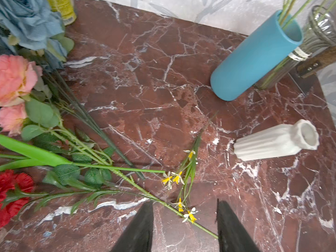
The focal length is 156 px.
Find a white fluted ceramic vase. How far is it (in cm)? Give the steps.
Pixel: (274, 141)
Opposite edges: (234, 151), (317, 132)
Apparent size = √((317 - 234)² + (151 - 132)²) = 85 px
Physical size ≈ 18.1 cm
Depth = focal length × physical size / apparent size = 156 × 18.1 / 85 = 33.2 cm
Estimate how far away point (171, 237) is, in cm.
31.7
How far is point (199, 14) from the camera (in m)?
0.514
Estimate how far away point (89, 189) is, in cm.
27.2
